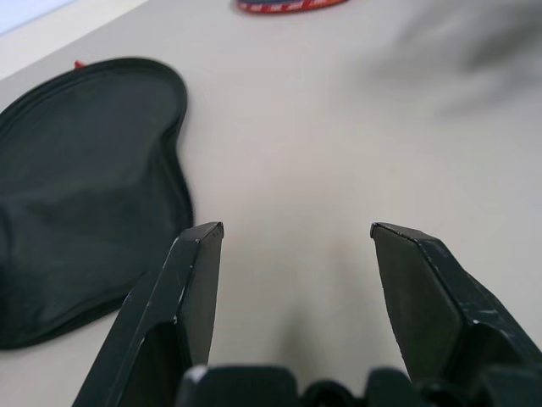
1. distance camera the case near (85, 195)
21.1cm
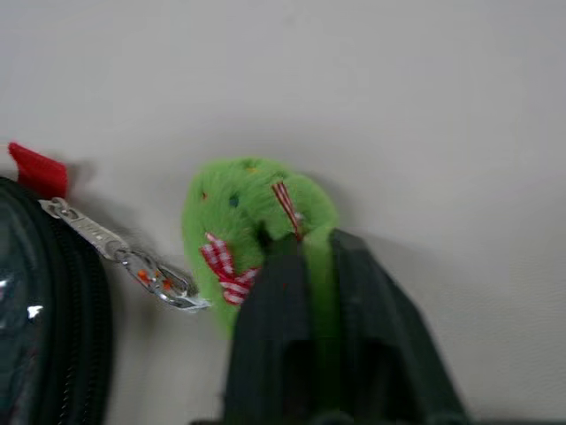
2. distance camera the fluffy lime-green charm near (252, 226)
9.8cm
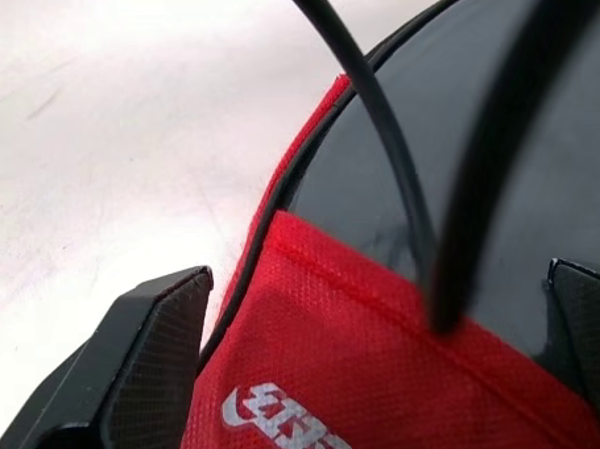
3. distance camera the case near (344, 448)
9.1cm
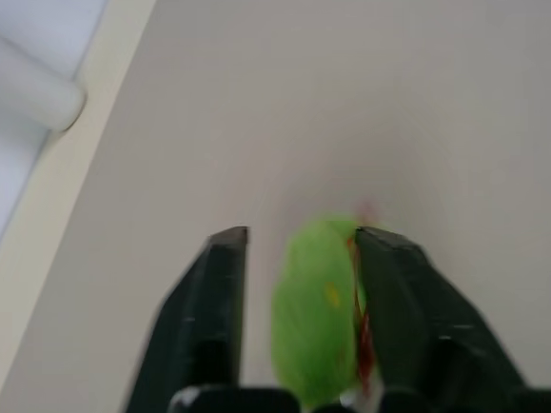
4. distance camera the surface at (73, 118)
54.4cm
